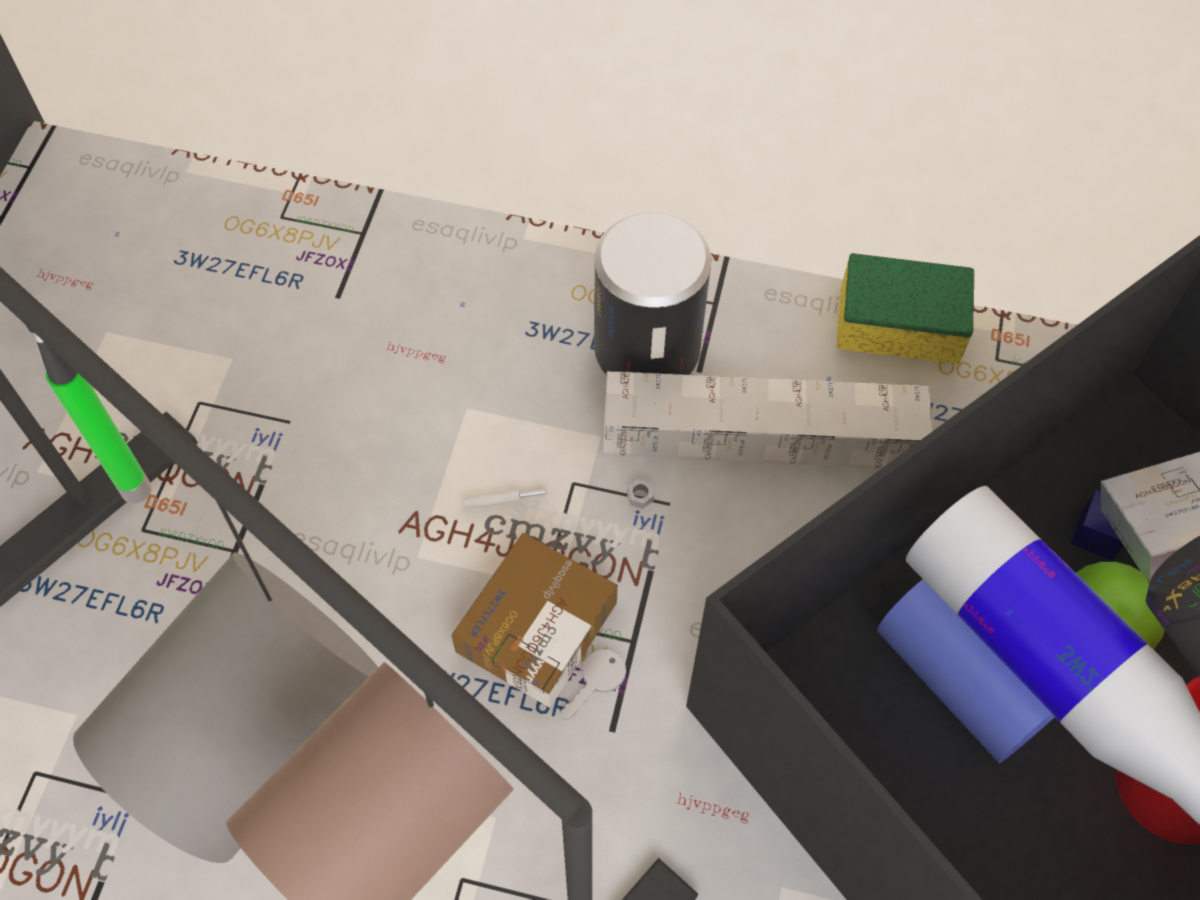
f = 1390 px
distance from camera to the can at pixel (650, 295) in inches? Around 33.8 in.
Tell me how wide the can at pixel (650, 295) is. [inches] Around 2.8 in.
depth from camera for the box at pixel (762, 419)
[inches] Around 35.4 in.
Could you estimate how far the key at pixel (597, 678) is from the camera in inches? Around 33.4 in.
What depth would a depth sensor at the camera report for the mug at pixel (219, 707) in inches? Around 23.1 in.
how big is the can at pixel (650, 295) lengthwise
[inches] Around 4.2 in.
